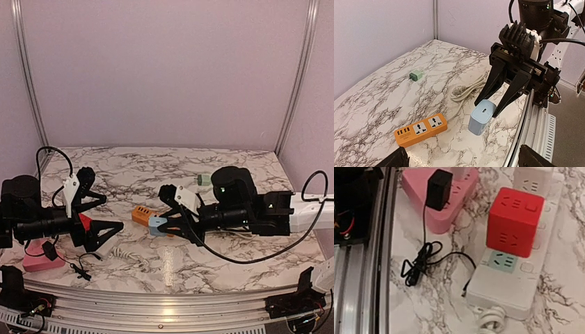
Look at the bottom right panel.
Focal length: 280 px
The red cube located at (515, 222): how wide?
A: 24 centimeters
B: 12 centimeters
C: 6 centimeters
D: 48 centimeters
C
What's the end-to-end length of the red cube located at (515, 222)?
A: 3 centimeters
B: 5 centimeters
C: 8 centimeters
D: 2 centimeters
C
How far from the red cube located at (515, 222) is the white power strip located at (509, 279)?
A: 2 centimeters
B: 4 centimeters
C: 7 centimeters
C
